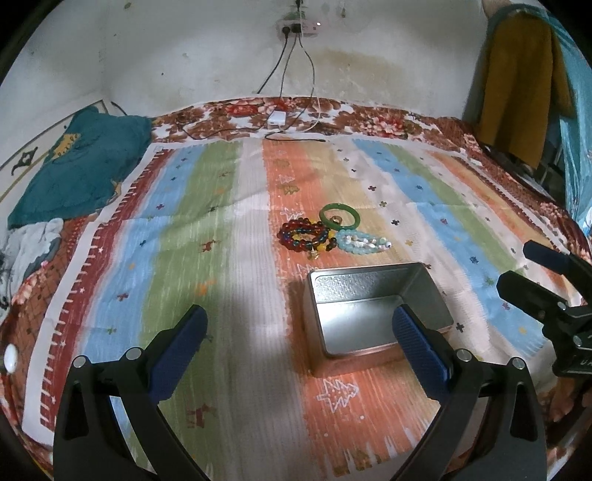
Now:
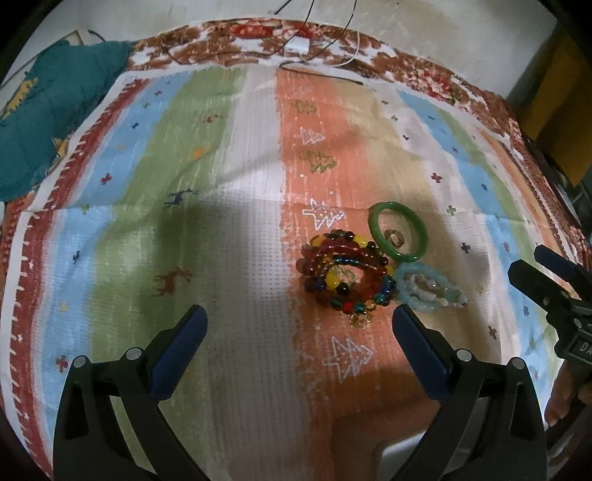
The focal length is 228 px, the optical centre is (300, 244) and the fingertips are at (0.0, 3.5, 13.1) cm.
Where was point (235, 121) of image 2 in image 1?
[240, 174]
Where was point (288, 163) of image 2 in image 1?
[271, 191]
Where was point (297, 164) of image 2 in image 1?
[276, 191]
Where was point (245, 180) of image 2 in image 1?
[248, 200]
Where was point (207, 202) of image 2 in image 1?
[228, 210]
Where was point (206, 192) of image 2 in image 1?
[227, 206]
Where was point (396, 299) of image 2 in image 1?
[338, 247]
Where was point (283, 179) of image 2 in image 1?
[268, 199]
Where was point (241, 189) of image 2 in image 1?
[246, 204]
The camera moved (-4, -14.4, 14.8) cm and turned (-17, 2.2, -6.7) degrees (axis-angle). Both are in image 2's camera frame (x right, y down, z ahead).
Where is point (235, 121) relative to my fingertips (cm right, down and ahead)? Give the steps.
Match in image 1: (240, 174)
Lens distortion: too large to triangulate
Depth by eye ≈ 27.3 cm
Right of the camera ≈ -8.9 cm
Down from the camera ≈ -16.9 cm
Offset = (right, down, depth) - fingertips = (-8.9, -16.9, 27.3) - (0.0, 3.5, 13.1) = (-8.9, -20.4, 14.2) cm
Between the fingers? no
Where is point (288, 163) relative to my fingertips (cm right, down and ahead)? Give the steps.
Match in image 1: (271, 191)
Lens distortion: small
With the camera's turn undone = (271, 191) rotated by (17, -2.2, 6.7) degrees = (269, 107)
Shift in y = 107 - 163 = -56 px
Pixels from centre = 107 - 244 = -137 px
Depth = (focal length * move down - pixels from centre * move ahead) / shift = (228 * (-14.4) - (-137) * 14.8) / (-56) = (-3283.2 - (-2027.6)) / (-56) = -1255.6 / (-56) = 22.4 cm
Right of the camera ≈ -1.2 cm
Down from the camera ≈ -8.3 cm
Offset = (right, down, depth) - fingertips = (-1.2, -8.3, 22.4) - (0.0, 3.5, 13.1) = (-1.2, -11.8, 9.3) cm
Between the fingers? no
